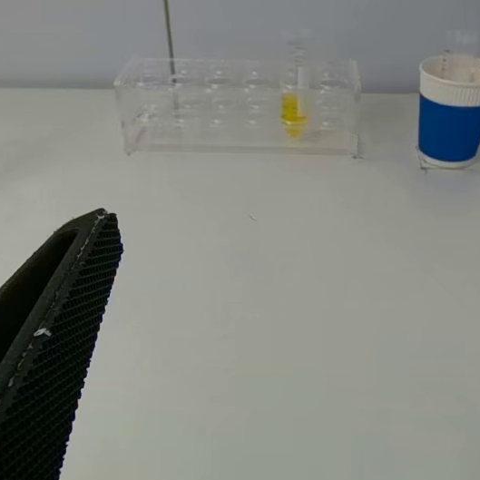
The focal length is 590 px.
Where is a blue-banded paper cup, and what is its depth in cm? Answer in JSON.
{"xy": [456, 91], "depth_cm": 52.5}
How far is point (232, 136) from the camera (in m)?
0.597
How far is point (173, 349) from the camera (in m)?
0.382
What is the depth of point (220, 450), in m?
0.322
